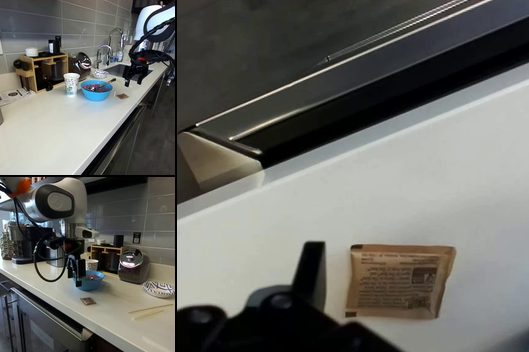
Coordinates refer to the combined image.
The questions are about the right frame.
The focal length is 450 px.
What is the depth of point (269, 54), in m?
1.108
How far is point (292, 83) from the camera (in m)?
0.294
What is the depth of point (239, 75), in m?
1.123
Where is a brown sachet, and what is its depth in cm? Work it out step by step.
Pixel: (400, 281)
Opposite edges: (350, 279), (445, 283)
Span in pixels = sqrt((445 - 350)^2 + (283 - 279)^2) = 95 px
True span ≈ 5.6 cm
Depth = focal length * true span / span in pixels = 450 * 5.6 / 95 = 26.5 cm
